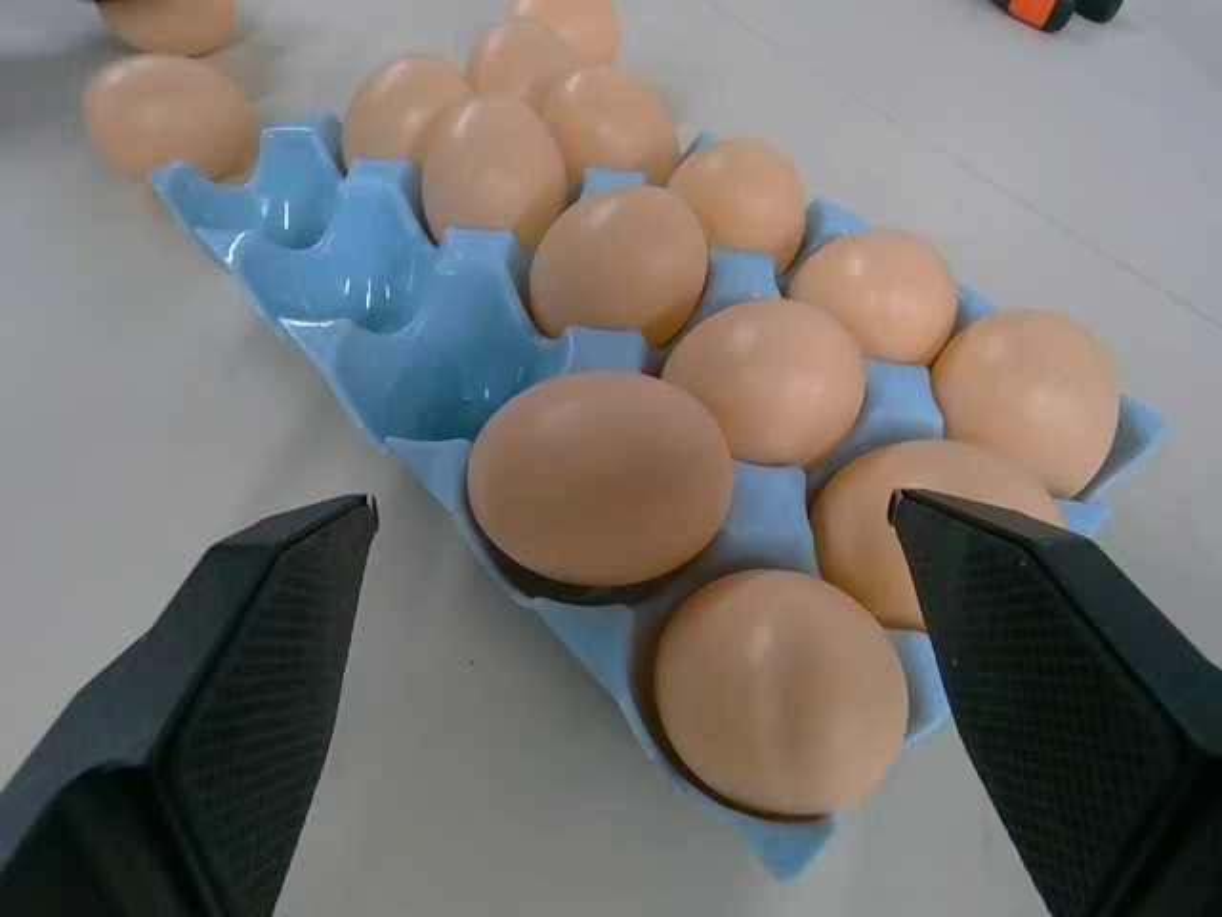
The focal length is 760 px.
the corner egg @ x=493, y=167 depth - 7 inches.
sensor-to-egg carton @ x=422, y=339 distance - 7 inches.
